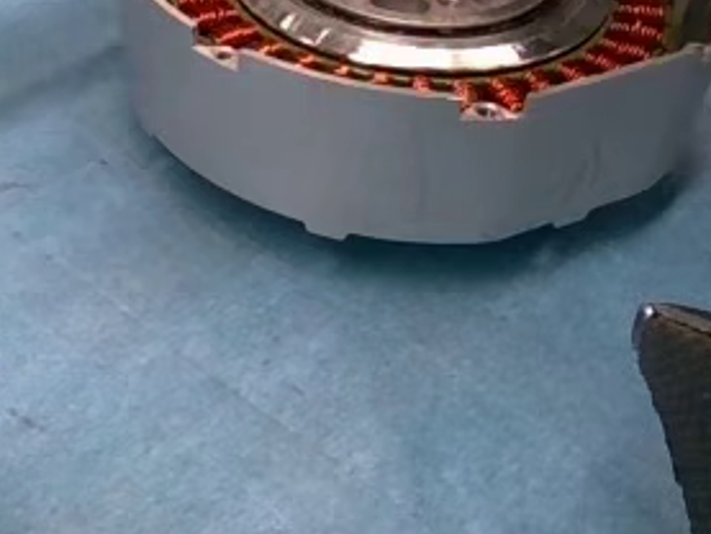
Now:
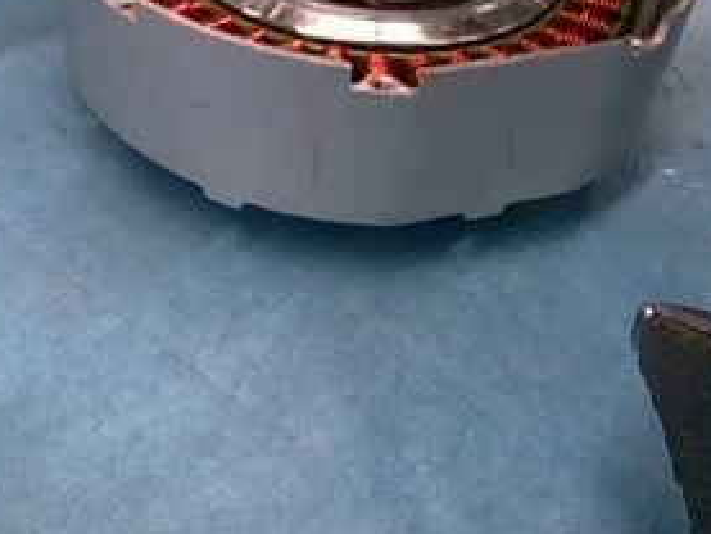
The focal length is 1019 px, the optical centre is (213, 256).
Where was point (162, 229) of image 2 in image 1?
[203, 258]
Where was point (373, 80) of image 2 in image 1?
moved
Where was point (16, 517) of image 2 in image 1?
out of view
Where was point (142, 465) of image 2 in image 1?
[192, 489]
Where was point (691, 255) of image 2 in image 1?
out of view
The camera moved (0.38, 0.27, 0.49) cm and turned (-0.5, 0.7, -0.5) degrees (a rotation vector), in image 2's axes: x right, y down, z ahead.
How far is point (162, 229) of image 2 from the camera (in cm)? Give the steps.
In image 1: (203, 258)
Lens distortion: small
Without the rotation = (203, 258) rotated by (0.5, -0.7, 0.5) degrees = (191, 249)
Parallax in x = 191 - 162 = 29 px
Pixels from centre = 191 - 213 = -22 px
Depth = (focal length * move right - pixels from centre * move ahead) / parallax = (1019 * 0.38 - (-22) * 0.49) / 29 = (387.22 - (-10.78)) / 29 = 398 / 29 = 13.7 cm
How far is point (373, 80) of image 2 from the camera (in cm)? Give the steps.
In image 1: it moved, so can't triangulate
Estimated depth ~ 11.8 cm
